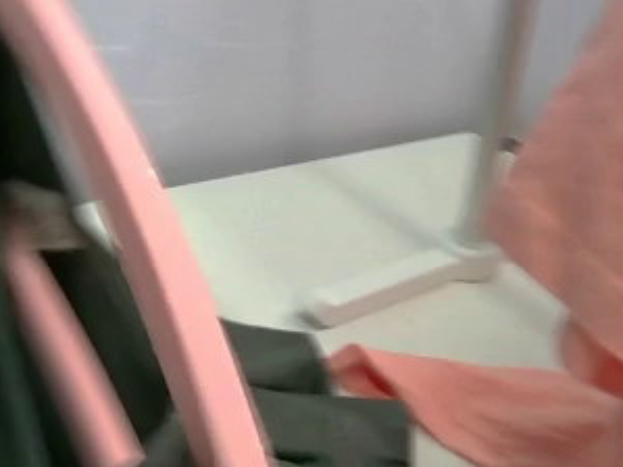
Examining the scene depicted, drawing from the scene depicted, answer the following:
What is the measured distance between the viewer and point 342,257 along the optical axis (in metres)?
0.75

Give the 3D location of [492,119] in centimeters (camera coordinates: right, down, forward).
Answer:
(14.5, -8.9, 67.2)

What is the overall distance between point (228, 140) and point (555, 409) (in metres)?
0.51

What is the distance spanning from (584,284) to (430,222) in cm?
48.3

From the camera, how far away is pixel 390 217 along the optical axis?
825 mm

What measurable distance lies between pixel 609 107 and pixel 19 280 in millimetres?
243

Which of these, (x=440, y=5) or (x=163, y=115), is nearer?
(x=163, y=115)

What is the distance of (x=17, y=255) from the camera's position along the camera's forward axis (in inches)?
7.87

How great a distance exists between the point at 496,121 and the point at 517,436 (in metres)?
0.27

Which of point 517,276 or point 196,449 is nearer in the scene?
point 196,449

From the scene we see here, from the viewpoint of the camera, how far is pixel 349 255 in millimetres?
756

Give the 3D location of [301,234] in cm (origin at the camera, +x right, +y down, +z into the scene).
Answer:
(-1.0, 0.2, 78.6)

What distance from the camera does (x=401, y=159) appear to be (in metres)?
0.96

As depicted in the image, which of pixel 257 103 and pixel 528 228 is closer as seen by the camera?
pixel 528 228

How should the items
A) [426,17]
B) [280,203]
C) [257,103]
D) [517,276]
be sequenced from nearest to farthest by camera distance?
1. [517,276]
2. [280,203]
3. [257,103]
4. [426,17]

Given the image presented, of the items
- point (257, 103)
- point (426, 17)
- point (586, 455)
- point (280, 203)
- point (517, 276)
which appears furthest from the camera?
point (426, 17)

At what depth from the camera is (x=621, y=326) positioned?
329 mm

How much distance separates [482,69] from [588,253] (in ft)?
2.49

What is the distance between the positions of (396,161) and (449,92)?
15.0 centimetres

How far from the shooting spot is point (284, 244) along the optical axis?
0.77 m

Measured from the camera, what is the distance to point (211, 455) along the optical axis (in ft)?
0.36

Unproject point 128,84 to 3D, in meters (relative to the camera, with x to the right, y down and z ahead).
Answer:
(-0.184, -0.147, 0.840)

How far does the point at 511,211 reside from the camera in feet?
1.23
